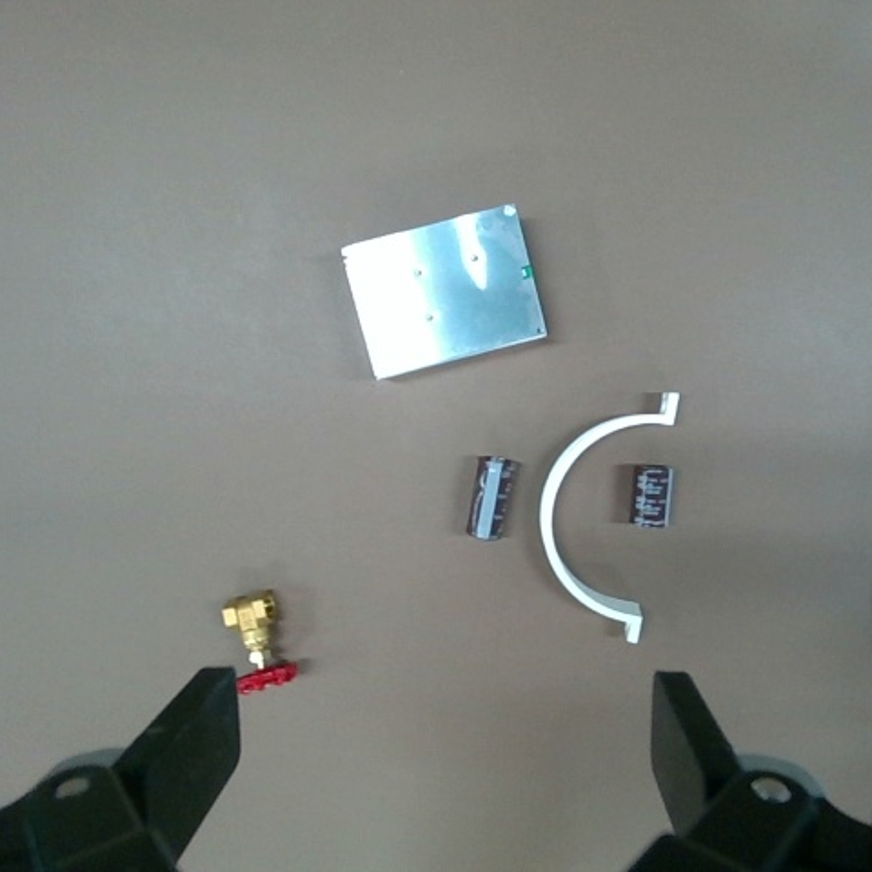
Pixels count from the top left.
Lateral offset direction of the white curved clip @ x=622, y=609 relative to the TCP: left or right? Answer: Right.
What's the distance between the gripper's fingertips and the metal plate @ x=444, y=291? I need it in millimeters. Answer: 392 millimeters.
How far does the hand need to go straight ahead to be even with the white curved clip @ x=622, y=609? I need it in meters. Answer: 0.386 meters.
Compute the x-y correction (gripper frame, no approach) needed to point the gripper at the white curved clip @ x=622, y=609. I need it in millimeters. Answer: 115 millimeters right, then 103 millimeters down.
